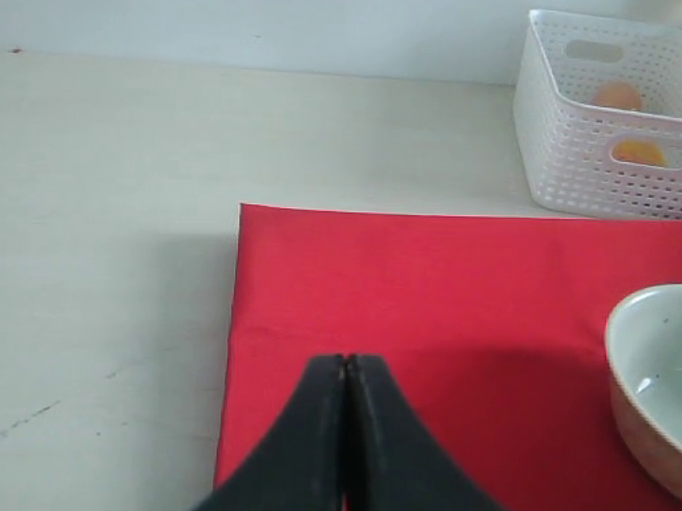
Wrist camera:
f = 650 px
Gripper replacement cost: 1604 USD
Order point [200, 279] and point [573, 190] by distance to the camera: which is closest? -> Point [200, 279].
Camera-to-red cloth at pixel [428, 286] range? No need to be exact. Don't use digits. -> Thirty-eight centimetres.
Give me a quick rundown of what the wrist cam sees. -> A red cloth is spread on a pale tabletop, with a bowl on it at the right edge. A white plastic basket with a couple of orange-toned items inside sits at the top right. Dark gripper fingers show at the bottom centre.
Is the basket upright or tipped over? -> upright
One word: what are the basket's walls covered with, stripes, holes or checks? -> holes
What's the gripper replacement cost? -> The gripper replacement costs 1604 USD.
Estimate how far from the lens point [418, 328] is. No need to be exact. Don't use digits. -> Thirty-six centimetres.
